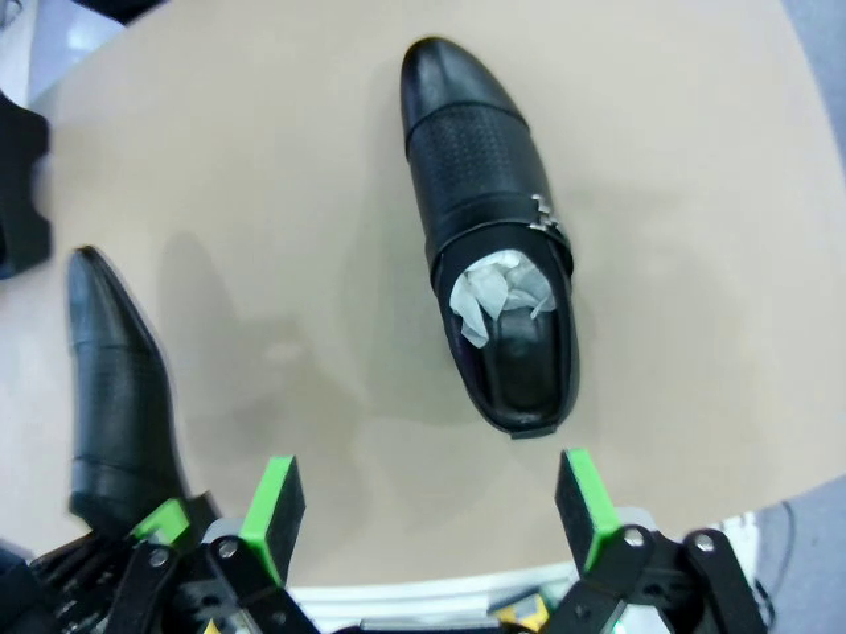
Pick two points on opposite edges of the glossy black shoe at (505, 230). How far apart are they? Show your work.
Actual span ≈ 7.4 cm
Opposite edges: (426, 250), (555, 218)
Span in pixels = √((555 - 426)² + (250 - 218)²) = 133 px
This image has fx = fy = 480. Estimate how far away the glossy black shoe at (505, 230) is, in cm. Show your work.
Depth = focal length × actual span / span in pixels = 480 × 7.4 / 133 = 26.7 cm
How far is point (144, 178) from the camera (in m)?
0.38
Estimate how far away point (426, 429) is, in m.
0.36
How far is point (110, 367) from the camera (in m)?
0.27
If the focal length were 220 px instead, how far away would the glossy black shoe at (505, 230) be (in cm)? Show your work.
Depth = focal length × actual span / span in pixels = 220 × 7.4 / 133 = 12.2 cm
